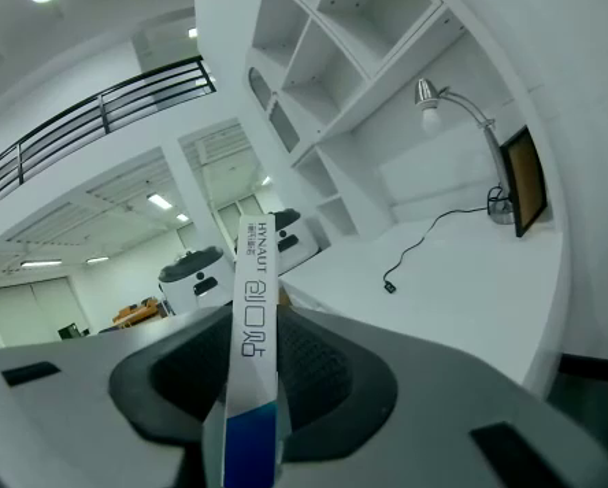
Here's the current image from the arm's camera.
**In this picture, how far from the camera is the packet seen at column 252, row 362 in meters?**
approximately 0.09m

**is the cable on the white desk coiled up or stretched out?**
it's stretched out loosely across the desk.

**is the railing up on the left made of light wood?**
no, the railing is black

**Looking at this photo, what's the depth of the point at column 230, row 343 in meters?**
approximately 0.10m

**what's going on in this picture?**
a gripper is holding a slim white and blue hynaut package in a bright white room, with a desk, shelves and a lamp on the right and white machines in the background.

